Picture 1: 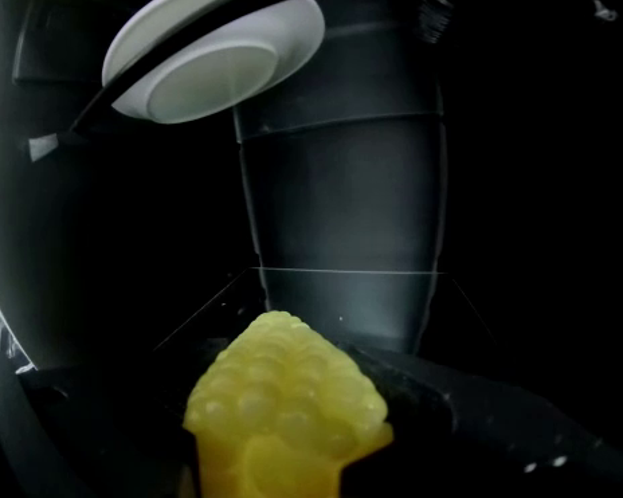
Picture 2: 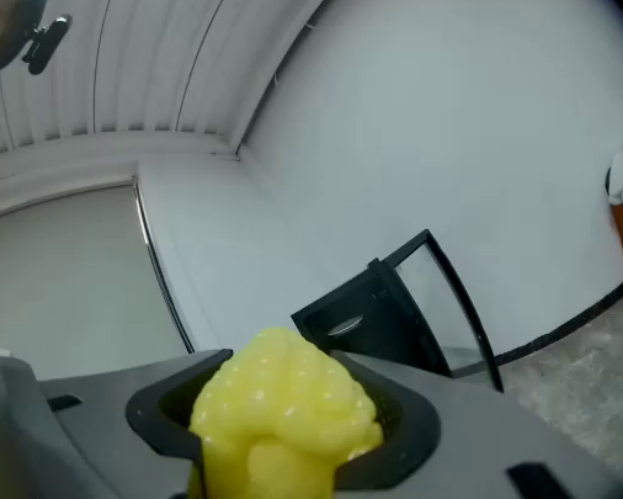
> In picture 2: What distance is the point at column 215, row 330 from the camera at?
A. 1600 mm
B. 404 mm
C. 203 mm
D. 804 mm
D
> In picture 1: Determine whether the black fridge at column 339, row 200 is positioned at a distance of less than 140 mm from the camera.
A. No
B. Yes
A
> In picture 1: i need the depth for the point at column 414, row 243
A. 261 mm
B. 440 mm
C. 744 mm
A
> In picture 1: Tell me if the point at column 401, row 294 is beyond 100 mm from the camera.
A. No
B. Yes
B
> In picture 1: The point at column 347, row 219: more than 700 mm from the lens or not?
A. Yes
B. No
B
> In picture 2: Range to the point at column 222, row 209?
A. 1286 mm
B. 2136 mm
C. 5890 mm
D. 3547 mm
A
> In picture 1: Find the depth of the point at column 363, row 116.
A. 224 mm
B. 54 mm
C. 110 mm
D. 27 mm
A
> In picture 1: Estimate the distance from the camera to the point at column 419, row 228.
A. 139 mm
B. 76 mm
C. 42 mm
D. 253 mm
D
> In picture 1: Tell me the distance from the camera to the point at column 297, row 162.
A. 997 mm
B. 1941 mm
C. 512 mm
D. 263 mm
D
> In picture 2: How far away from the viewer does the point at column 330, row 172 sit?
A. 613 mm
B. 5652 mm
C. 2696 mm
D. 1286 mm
D
